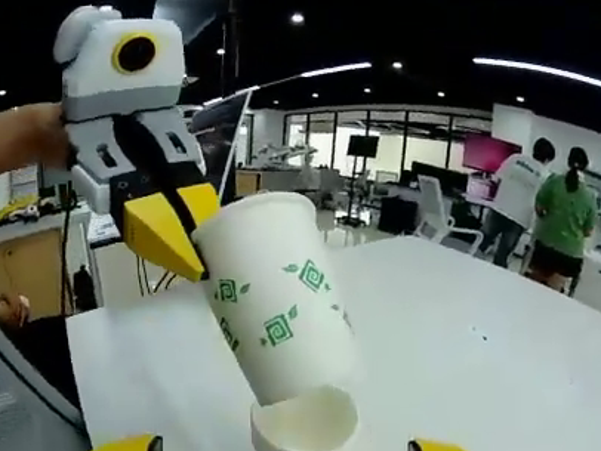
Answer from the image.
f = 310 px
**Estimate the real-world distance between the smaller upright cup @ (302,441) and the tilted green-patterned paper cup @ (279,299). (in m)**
0.105 metres

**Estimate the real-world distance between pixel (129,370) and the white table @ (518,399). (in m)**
0.555 metres

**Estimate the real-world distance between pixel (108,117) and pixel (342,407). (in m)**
0.248 metres

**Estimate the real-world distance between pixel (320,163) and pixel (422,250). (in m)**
5.037 metres

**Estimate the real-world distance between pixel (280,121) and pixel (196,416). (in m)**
6.218 metres

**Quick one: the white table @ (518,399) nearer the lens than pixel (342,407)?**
no

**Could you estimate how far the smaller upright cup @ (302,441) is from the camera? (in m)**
0.157 metres

